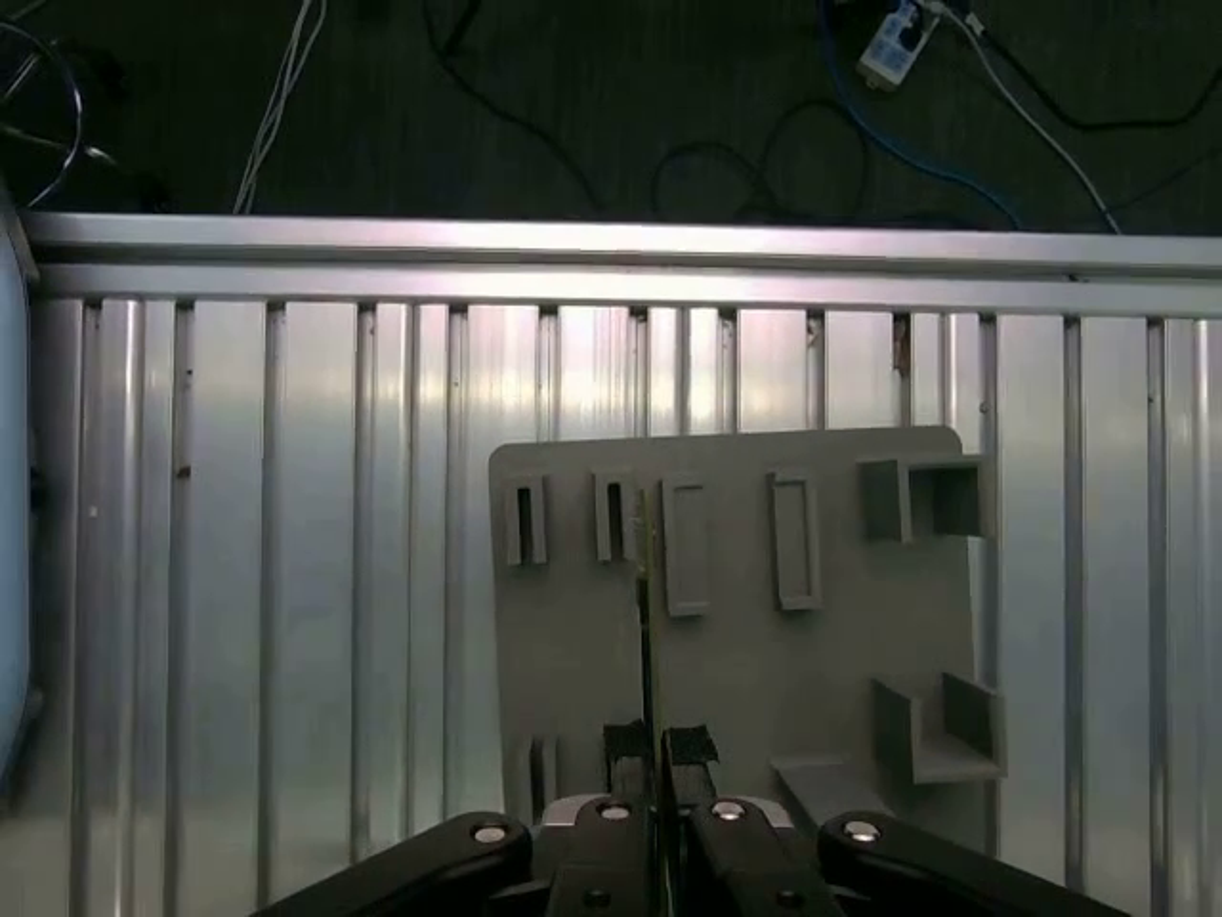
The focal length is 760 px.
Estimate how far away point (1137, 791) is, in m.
0.336
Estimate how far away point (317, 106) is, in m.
1.173
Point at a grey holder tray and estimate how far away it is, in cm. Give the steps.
Pixel: (812, 600)
Opposite edges: (499, 655), (970, 635)
Apparent size = √((970 - 499)² + (655 - 635)²) = 471 px
Physical size ≈ 20.5 cm
Depth = focal length × physical size / apparent size = 760 × 20.5 / 471 = 33.1 cm
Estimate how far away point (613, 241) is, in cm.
33.5
